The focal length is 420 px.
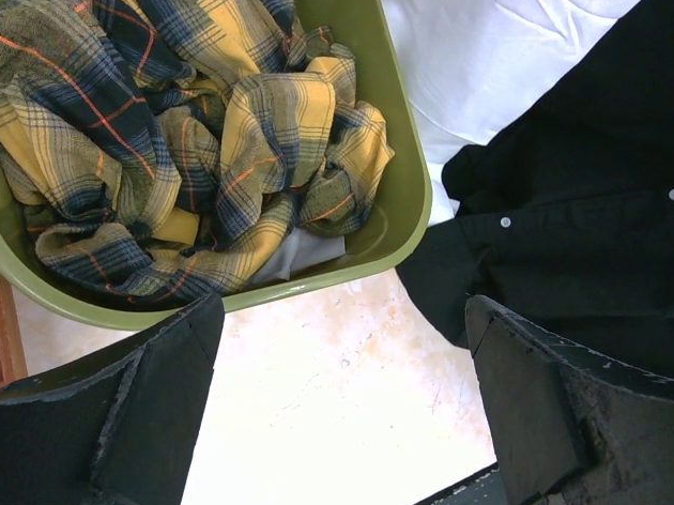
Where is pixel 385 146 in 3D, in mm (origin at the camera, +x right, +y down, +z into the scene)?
(39, -85, 334)

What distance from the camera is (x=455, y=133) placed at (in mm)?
320

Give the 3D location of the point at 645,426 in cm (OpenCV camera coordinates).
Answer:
(4.5, 2.5, 5.9)

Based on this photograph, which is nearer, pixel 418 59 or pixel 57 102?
pixel 57 102

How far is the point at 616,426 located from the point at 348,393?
39.3 centimetres

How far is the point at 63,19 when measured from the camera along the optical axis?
0.679 feet

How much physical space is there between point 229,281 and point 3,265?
0.334 feet

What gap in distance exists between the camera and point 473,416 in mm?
514

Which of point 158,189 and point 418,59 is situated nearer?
point 158,189

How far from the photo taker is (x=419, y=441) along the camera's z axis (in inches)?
18.48

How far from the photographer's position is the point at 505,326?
112 mm

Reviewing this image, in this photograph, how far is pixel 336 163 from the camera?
0.342 metres

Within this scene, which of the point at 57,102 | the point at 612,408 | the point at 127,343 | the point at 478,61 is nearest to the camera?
the point at 612,408

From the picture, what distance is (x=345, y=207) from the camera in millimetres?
345

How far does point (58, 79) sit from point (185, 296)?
133 millimetres

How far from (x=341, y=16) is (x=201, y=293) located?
272 mm

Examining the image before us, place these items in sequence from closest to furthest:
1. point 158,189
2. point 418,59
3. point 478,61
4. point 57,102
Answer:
point 57,102
point 158,189
point 478,61
point 418,59

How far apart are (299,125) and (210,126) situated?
0.212ft

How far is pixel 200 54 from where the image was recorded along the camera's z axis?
0.271 m

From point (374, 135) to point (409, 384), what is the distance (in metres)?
0.290

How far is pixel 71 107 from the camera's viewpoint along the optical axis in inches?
8.81

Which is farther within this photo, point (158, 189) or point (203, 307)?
point (158, 189)

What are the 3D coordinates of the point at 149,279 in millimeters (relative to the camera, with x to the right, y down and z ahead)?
(-94, 14, 210)
